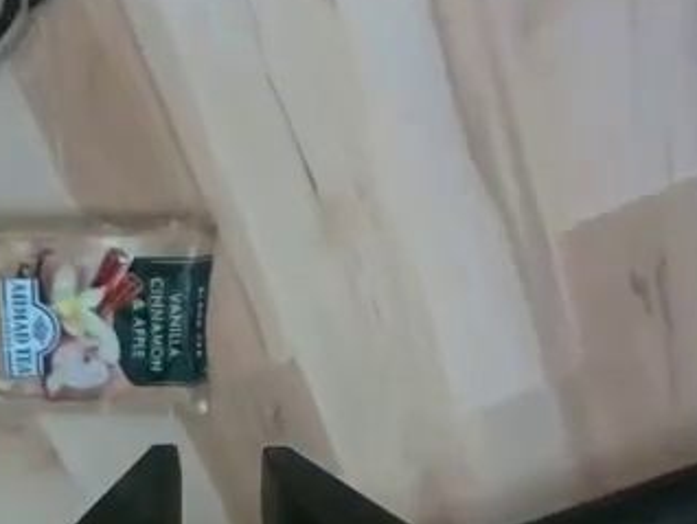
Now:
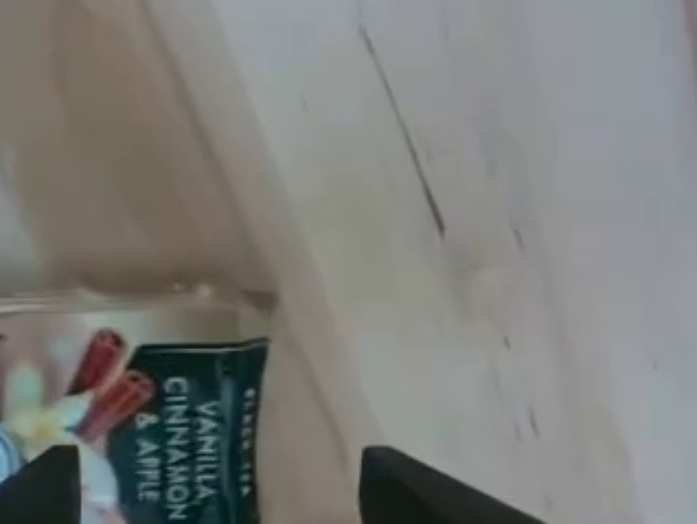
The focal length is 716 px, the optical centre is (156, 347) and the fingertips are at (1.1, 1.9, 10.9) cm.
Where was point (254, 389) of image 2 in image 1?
[204, 286]
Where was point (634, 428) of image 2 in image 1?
[438, 314]
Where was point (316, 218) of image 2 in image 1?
[241, 182]
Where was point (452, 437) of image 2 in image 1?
[325, 319]
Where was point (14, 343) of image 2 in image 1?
[59, 255]
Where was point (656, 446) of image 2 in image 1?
[452, 325]
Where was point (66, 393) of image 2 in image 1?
[90, 287]
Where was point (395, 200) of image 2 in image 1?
[288, 172]
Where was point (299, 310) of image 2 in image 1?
[231, 236]
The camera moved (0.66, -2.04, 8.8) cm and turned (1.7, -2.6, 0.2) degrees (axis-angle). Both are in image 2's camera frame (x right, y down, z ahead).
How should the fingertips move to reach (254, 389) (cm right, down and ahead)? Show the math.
Match in image 1: (204, 286)
Lens distortion: small
Without the rotation = (204, 286) rotated by (-1.7, 2.6, -0.2) degrees = (236, 307)
Disparity in y = 307 − 389 = -82 px
Pixels from centre = 307 − 347 = -40 px
Depth = (focal length × move down − pixels from centre × move ahead) ÷ disparity = (716 × (-2.04) − (-40) × 8.8) ÷ (-82) = (-1460.64 − (-352)) ÷ (-82) = -1108.64 ÷ (-82) = 13.5 cm
Right of the camera = (x − centre x) × depth ÷ focal length = (254 − 156) × 13.5 ÷ 716 = 1.8 cm
Down from the camera = (y − centre y) × depth ÷ focal length = (389 − 347) × 13.5 ÷ 716 = 0.8 cm
Offset = (right, down, depth) − fingertips = (1.8, 0.8, 13.5) − (1.1, 1.9, 10.9) = (0.7, -1.1, 2.6) cm
Between the fingers? no
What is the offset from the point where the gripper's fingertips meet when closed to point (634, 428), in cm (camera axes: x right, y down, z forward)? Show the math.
Match in image 1: (438, 314)
Lens distortion: small
Without the rotation = (438, 314) rotated by (-1.7, 2.6, -0.2) degrees = (476, 334)
Disparity in x = 476 − 634 = -158 px
Pixels from centre = 476 − 156 = 320 px
Depth = (focal length × move right − pixels from centre × move ahead) ÷ disparity = (716 × 0.66 − 320 × 8.8) ÷ (-158) = (472.56 − 2816) ÷ (-158) = -2343.44 ÷ (-158) = 14.8 cm
Right of the camera ≈ 10.0 cm
Down from the camera ≈ 1.7 cm
Offset = (right, down, depth) − fingertips = (10.0, 1.7, 14.8) − (1.1, 1.9, 10.9) = (8.9, -0.2, 3.9) cm
Between the fingers? no
